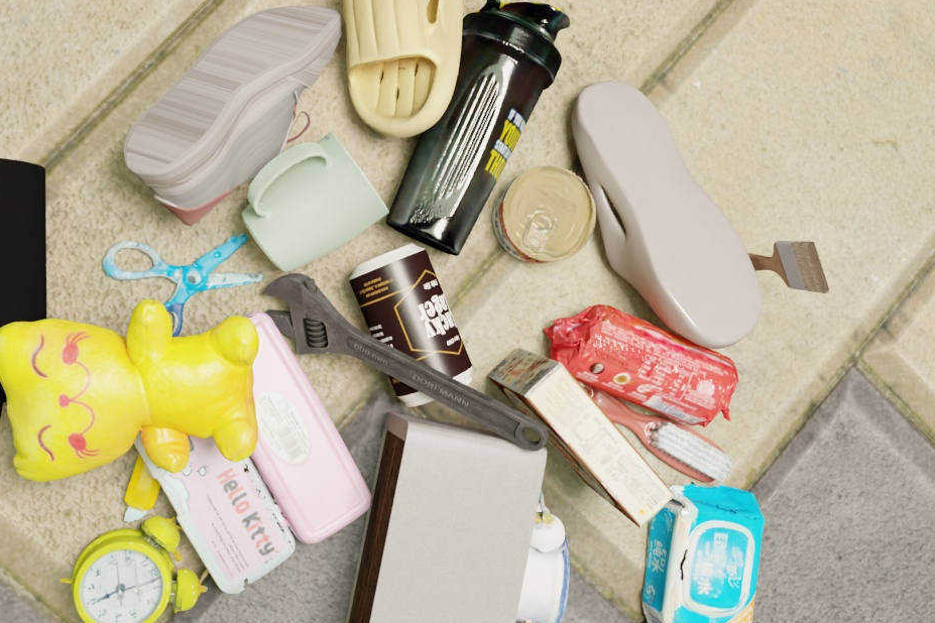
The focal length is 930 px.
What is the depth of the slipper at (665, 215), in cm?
84.3
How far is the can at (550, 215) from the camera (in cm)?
83.4
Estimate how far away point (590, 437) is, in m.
0.762
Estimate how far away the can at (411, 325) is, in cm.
79.7
